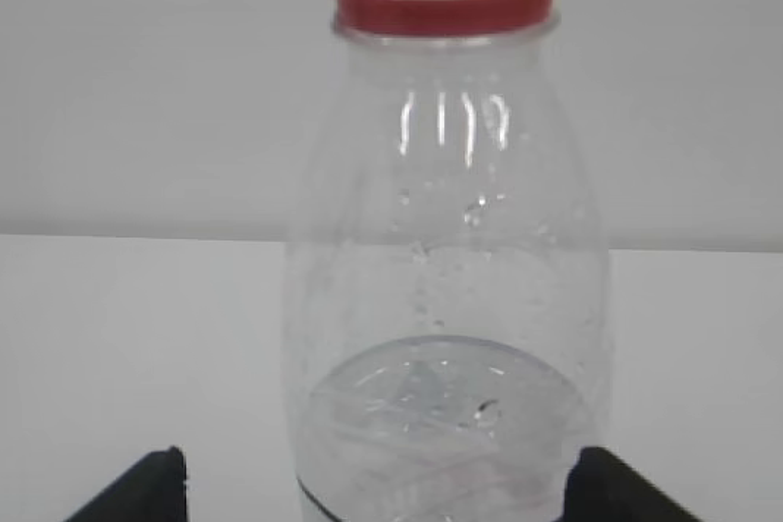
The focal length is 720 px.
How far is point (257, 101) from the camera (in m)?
0.428
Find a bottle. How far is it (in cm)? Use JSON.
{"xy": [401, 299], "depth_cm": 39.8}
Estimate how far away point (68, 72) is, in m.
0.432
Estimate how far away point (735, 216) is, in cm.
43.2
